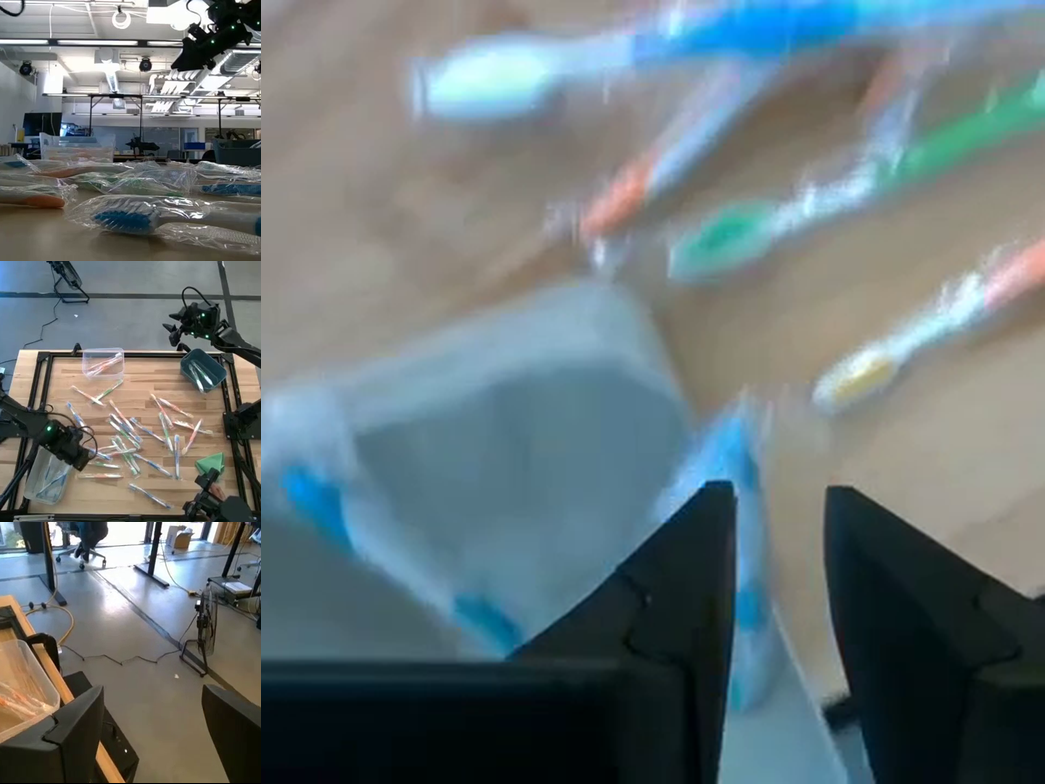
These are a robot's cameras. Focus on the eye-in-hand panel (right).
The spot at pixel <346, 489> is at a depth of 16.1 cm.
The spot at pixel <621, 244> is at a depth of 22.2 cm.
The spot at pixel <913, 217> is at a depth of 22.1 cm.
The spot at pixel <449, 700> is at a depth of 3.5 cm.
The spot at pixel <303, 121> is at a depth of 20.5 cm.
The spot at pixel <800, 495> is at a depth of 26.9 cm.
